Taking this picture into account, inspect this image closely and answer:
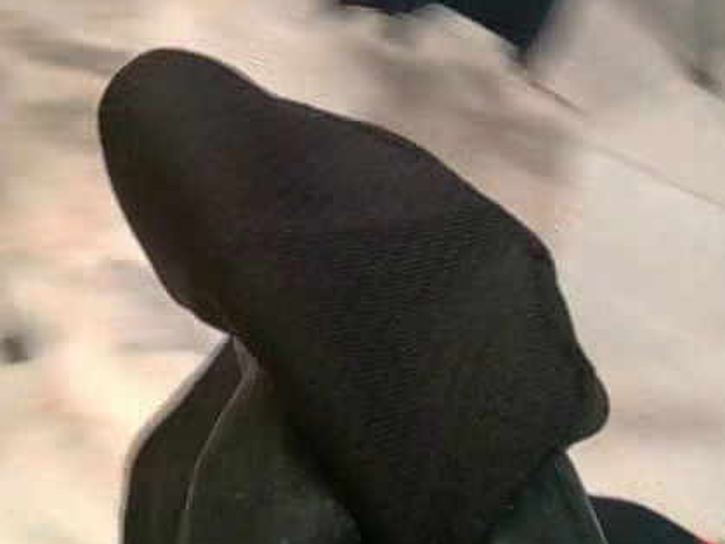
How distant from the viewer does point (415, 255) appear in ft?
0.21

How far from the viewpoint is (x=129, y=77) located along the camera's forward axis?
94 mm

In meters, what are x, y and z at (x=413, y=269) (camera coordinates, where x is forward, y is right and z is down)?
(0.063, 0.005, 0.000)

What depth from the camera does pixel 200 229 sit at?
0.07m

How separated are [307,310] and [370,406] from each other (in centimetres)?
1.0

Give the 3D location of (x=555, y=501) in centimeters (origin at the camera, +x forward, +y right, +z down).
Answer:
(5.7, 1.5, 1.8)

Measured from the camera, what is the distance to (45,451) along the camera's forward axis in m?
0.76

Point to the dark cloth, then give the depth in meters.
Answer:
[358,295], 0.062 meters

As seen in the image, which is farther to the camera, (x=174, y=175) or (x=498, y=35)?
(x=498, y=35)

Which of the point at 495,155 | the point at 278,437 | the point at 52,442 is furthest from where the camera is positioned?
the point at 495,155

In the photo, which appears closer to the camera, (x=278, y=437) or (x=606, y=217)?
(x=278, y=437)

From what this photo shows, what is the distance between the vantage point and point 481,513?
0.06 metres

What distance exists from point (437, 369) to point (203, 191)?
1.15 inches

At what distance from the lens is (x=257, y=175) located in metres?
0.07

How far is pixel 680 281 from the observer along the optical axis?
2.901 feet

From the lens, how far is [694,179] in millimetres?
956

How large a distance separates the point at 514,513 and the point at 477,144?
933mm
